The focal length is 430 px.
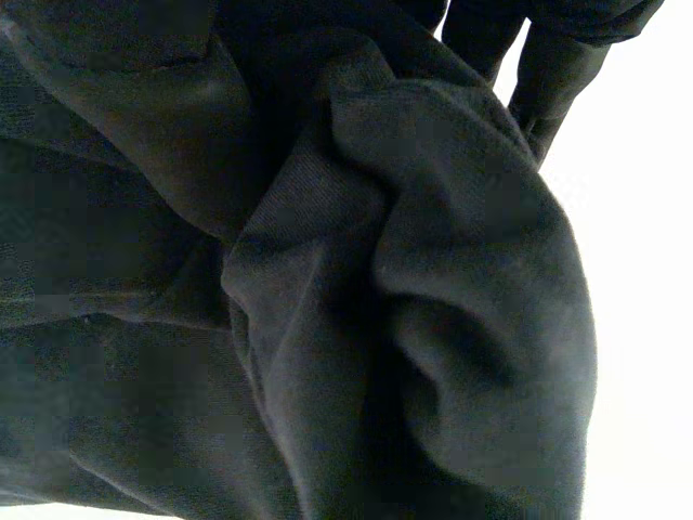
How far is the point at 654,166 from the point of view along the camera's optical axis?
0.627 m

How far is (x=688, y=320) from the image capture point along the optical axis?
559mm

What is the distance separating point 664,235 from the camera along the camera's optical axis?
0.594m

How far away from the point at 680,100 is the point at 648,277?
0.321m

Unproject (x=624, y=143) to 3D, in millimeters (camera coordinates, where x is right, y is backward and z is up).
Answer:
(420, -631, 169)

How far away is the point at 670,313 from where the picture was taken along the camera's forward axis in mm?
559

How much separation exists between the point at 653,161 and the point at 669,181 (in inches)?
1.43

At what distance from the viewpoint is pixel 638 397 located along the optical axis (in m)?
0.532

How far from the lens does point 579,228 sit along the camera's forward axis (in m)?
0.595

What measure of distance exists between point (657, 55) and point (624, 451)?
2.030 ft

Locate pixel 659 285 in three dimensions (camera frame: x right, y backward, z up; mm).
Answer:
(428, -570, -39)

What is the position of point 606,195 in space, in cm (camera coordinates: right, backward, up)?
(37.5, -60.1, 8.7)

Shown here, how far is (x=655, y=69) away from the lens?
0.684 m

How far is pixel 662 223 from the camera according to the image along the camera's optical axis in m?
0.599

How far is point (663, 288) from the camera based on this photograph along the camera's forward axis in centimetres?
56.9
